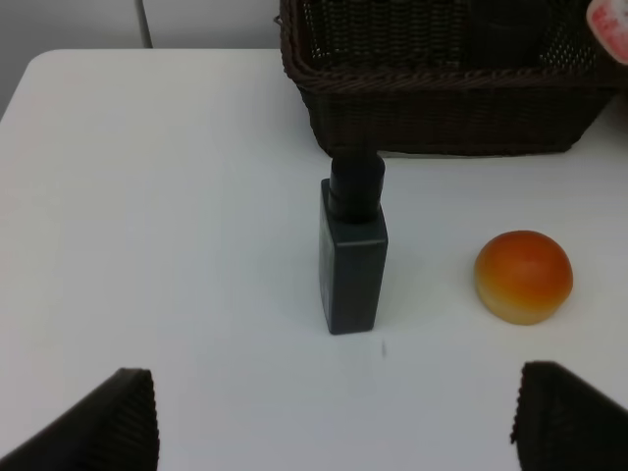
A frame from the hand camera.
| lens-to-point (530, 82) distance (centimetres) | 45 |
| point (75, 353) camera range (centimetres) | 41 |
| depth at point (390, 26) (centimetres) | 61 |
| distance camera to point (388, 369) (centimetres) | 41 |
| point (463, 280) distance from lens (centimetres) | 46 |
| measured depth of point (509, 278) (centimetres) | 42 |
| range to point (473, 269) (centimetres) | 47 |
